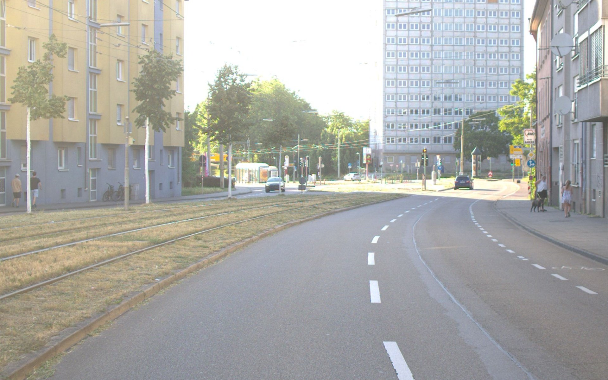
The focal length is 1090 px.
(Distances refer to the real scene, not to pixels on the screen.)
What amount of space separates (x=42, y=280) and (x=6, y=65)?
139 feet

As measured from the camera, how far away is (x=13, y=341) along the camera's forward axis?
8863 millimetres

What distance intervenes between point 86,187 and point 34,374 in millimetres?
56150

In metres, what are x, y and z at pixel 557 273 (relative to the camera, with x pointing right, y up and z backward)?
(4.18, -1.41, -17.76)

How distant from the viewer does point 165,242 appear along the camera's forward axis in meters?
20.6

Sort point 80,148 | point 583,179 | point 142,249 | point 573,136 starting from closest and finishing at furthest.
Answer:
point 142,249, point 583,179, point 573,136, point 80,148

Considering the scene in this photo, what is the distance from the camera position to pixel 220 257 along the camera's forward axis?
18.8 m

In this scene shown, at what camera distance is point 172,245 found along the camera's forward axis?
1949 centimetres

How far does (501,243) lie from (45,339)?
1768 centimetres

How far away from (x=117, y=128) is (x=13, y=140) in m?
12.9

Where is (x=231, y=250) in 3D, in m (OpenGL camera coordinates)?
(-1.31, -1.19, -20.24)

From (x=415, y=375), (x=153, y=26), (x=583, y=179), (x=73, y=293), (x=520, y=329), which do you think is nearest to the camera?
(x=415, y=375)

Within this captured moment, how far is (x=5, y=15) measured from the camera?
5332 cm

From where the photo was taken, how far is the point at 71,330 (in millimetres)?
9640

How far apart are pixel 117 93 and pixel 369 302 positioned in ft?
182

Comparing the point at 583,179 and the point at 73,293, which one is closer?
the point at 73,293

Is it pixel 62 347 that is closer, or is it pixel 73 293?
pixel 62 347

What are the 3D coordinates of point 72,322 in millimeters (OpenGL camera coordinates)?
(-2104, -1241, -9929)

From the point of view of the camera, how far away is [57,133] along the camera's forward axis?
57604 mm

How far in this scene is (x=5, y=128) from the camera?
53526mm

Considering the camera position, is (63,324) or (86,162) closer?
(63,324)

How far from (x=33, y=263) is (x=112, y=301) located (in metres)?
4.00

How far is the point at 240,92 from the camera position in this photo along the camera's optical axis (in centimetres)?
6509
